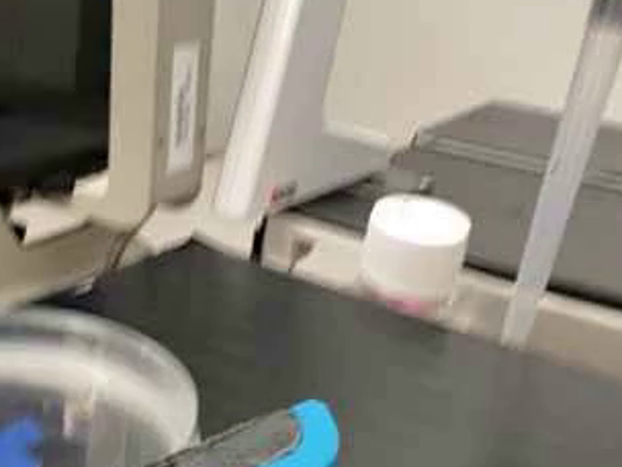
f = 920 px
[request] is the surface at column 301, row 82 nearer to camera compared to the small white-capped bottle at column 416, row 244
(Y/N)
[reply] N.
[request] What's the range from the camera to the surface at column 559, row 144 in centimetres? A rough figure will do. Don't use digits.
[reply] Thirty-five centimetres.
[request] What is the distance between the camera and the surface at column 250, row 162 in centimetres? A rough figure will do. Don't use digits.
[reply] Thirty-nine centimetres.
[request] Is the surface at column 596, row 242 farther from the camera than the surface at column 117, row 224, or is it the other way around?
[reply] The surface at column 596, row 242.
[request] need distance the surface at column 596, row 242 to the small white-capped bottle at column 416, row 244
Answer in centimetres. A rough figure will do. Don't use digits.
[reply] Eighteen centimetres.
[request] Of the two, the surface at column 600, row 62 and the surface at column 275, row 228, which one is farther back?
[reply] The surface at column 275, row 228.
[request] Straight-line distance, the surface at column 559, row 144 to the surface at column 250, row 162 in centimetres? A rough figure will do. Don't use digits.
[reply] Thirteen centimetres.
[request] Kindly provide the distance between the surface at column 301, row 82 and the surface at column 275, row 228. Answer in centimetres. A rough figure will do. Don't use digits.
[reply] Seven centimetres.
